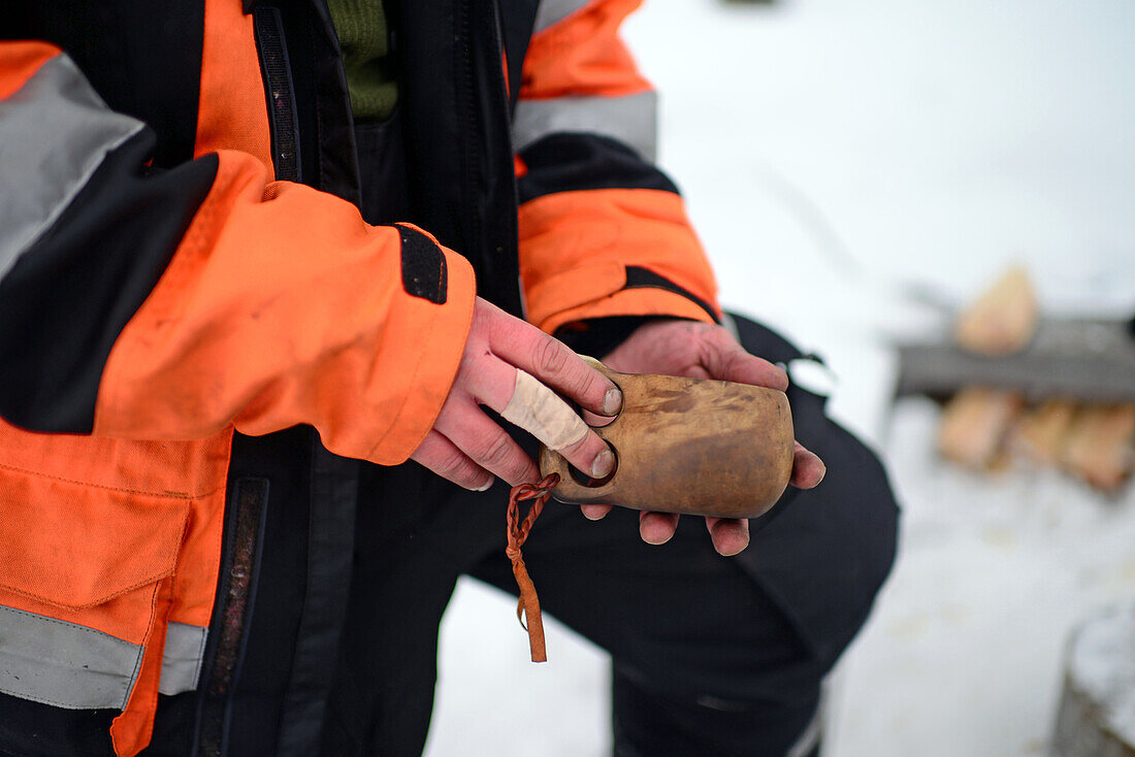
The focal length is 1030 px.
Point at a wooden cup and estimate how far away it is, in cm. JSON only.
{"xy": [689, 449], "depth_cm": 56.2}
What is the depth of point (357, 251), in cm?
49.8
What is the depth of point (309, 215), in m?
0.498
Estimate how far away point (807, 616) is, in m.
0.697
